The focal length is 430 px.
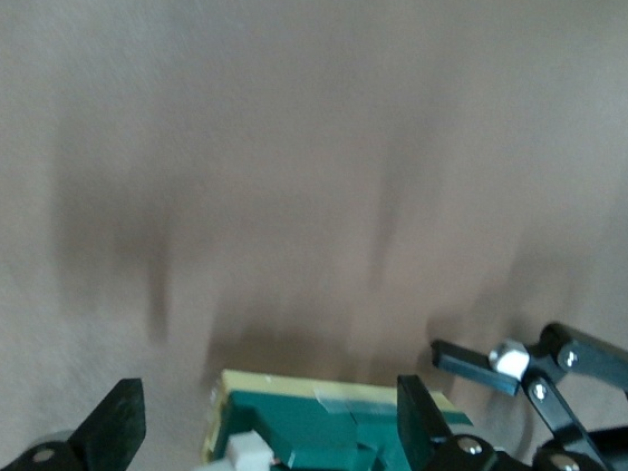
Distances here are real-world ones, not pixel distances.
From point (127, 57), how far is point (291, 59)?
0.060m

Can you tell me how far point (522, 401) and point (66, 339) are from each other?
9.49 inches

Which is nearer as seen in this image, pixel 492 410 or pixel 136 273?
pixel 136 273

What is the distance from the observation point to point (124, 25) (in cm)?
14.5

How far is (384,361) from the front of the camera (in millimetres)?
215

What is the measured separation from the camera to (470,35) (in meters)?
0.189

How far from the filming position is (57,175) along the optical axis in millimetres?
150

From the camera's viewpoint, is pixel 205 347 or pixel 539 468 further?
pixel 205 347

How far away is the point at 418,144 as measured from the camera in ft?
0.635

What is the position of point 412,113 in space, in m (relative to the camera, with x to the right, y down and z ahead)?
(0.043, -0.054, 0.189)

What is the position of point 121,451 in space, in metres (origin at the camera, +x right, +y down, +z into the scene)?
(-0.059, 0.066, 0.130)

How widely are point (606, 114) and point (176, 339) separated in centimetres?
23.8

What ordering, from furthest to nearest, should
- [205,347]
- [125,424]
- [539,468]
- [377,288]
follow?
1. [377,288]
2. [205,347]
3. [125,424]
4. [539,468]

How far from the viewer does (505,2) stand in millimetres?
191

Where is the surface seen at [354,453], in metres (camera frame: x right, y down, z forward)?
(0.015, 0.083, 0.164)

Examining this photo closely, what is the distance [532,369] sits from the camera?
7.59 inches

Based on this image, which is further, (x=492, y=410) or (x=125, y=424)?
(x=492, y=410)

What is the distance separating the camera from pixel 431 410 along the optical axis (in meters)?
0.124

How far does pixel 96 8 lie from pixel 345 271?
0.458 feet

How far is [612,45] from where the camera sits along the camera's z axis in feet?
0.708

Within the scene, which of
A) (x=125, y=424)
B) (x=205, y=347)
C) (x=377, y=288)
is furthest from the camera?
(x=377, y=288)

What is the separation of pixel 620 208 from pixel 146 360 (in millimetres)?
258

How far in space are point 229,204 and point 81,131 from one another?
59mm
